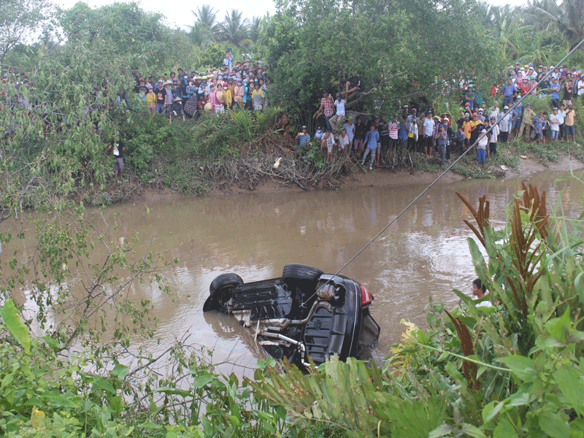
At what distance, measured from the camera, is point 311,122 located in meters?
18.5

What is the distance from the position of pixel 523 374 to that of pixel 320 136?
1615 cm

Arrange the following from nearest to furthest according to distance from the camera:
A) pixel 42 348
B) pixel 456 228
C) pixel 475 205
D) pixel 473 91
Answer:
pixel 42 348, pixel 456 228, pixel 475 205, pixel 473 91

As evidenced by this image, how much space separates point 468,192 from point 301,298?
12.5 metres

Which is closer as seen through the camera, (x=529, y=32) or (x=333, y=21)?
(x=333, y=21)

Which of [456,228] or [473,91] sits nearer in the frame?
[456,228]

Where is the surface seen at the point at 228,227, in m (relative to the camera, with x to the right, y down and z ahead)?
(-1.76, 0.23, 12.42)

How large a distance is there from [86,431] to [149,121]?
53.9 feet

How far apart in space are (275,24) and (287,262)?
11.2 metres

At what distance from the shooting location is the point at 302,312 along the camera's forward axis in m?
5.39

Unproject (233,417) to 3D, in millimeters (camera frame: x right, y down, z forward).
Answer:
(-340, 1167, 2646)

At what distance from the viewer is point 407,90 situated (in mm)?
16922

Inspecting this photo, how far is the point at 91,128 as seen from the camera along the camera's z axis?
512 cm

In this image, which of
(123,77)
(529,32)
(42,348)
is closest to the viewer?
(42,348)

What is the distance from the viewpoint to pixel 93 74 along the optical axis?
6270mm

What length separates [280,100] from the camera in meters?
17.8

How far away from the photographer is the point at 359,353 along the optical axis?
5285 millimetres

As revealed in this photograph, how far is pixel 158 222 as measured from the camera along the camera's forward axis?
13273 millimetres

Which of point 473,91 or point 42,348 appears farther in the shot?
point 473,91

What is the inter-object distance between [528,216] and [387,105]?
1495 cm

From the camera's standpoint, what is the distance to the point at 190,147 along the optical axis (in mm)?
17906

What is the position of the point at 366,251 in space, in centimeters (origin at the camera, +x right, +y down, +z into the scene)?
(156, 68, 948)

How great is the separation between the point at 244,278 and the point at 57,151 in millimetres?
3963
